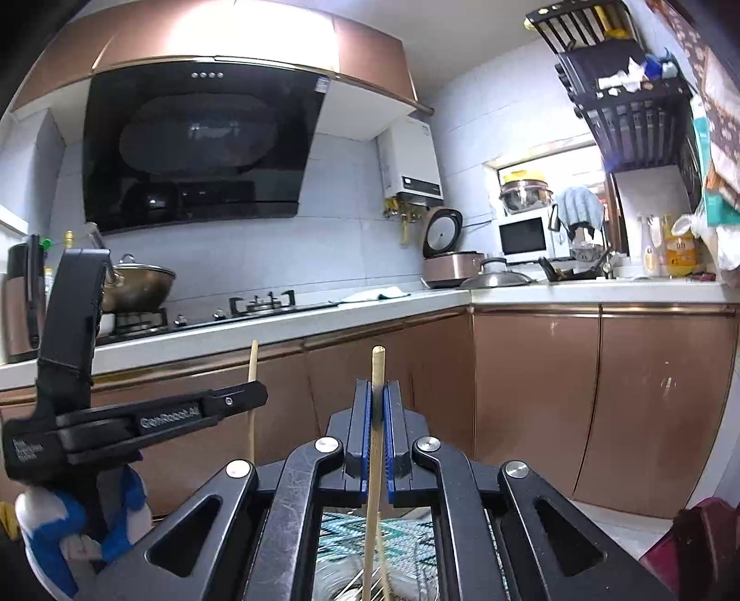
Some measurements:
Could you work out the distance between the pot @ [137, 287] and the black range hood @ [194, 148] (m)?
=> roughly 0.466 m
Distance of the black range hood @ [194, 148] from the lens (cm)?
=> roughly 63.6 cm
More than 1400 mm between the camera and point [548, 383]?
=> no
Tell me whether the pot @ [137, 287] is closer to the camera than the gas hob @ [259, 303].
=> yes
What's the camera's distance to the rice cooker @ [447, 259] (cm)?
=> roughly 132.7 cm
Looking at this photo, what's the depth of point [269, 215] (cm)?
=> roughly 103.6 cm
